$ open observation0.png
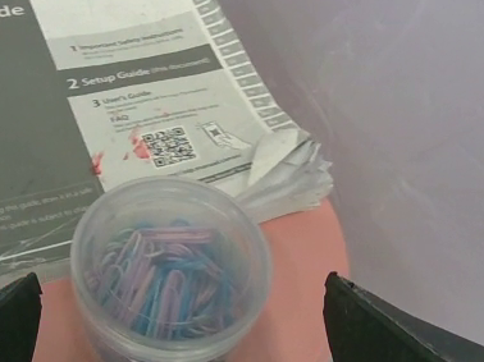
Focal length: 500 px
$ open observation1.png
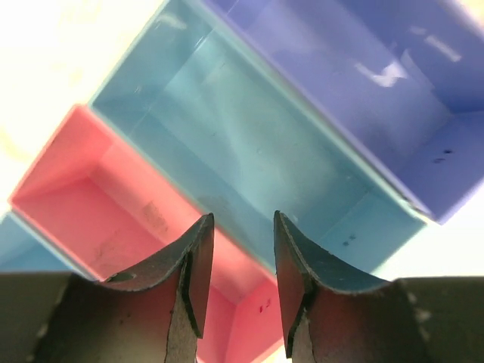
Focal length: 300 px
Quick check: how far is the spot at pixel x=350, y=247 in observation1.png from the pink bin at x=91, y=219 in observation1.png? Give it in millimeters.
190 mm.
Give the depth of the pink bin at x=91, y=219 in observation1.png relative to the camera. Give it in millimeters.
218 mm.
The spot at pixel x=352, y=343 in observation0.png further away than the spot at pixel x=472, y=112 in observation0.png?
Nope.
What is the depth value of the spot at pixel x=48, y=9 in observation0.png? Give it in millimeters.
265 mm.
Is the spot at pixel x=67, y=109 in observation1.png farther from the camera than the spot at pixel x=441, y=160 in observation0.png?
Nope.
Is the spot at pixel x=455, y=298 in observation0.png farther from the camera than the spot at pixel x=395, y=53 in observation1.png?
Yep.
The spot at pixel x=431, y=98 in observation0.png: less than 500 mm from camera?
Yep.
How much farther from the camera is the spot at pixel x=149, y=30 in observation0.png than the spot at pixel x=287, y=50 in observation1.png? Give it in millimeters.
65 mm.
